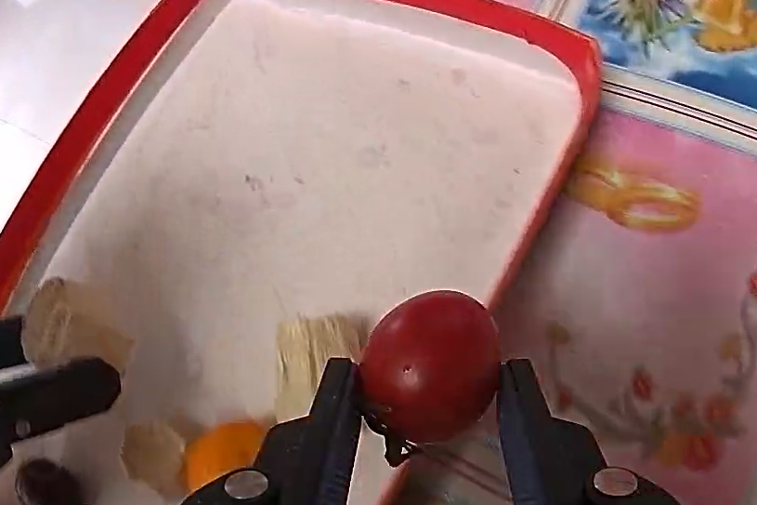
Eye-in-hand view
> Which side edge of the image does the red tomato at [433, 353] fail to be nearer to than the orange at [226, 446], right or left?
left
> Going left to right through the image, is the orange at [226, 446] the first of the red tomato at [433, 353] and the orange at [226, 446] you would count?
yes
